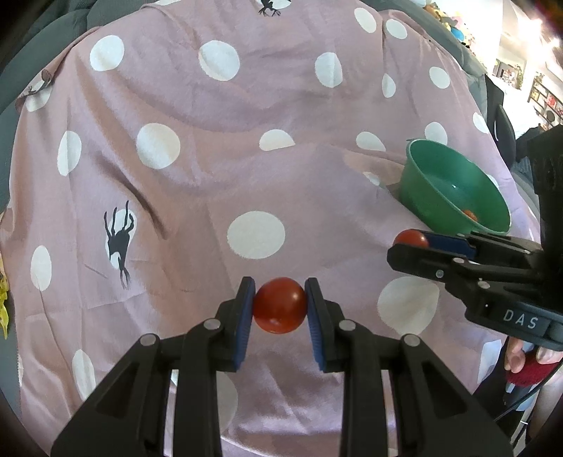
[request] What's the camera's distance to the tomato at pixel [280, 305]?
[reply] 100 millimeters
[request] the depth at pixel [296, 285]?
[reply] 110 millimeters
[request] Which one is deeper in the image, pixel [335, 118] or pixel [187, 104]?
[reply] Pixel [335, 118]
